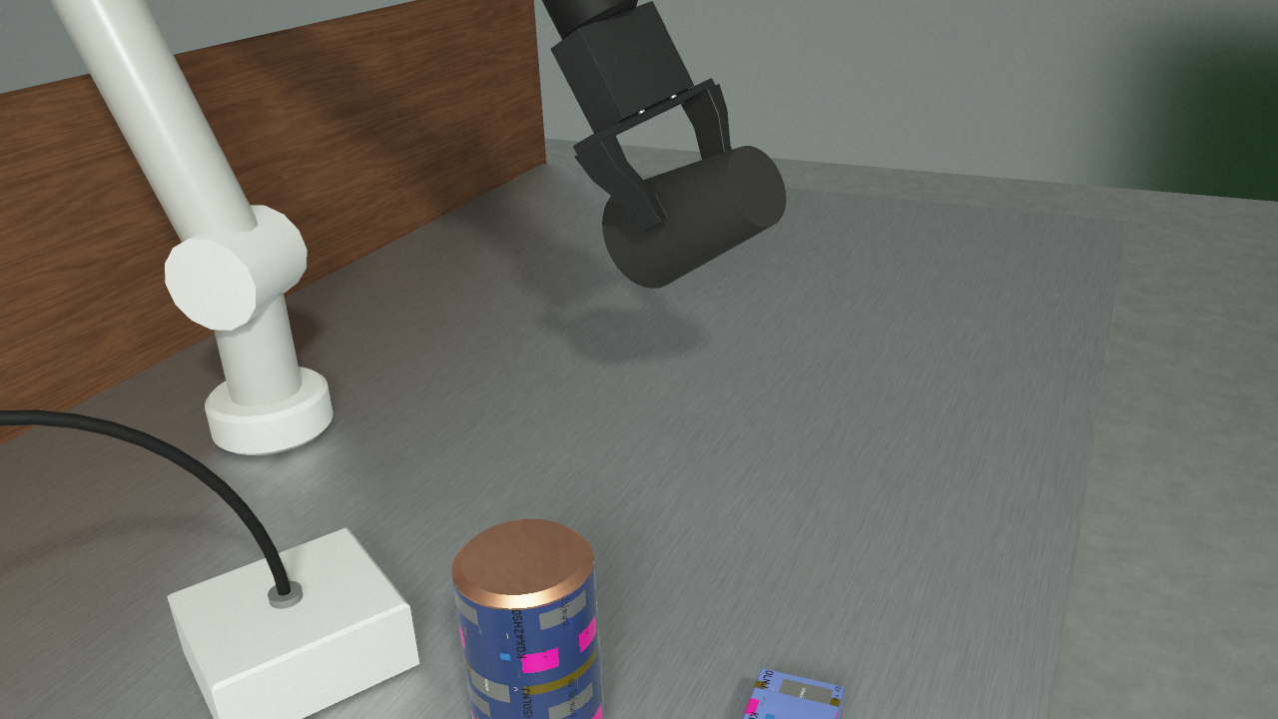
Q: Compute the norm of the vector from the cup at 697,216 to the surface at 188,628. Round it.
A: Approximately 38 cm
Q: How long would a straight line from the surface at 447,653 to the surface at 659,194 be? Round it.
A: Approximately 32 cm
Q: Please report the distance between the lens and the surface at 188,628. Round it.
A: Approximately 56 cm
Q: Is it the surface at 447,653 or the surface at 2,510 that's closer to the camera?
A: The surface at 447,653
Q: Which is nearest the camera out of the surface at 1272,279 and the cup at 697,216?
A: The cup at 697,216
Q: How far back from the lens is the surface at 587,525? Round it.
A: Approximately 71 cm
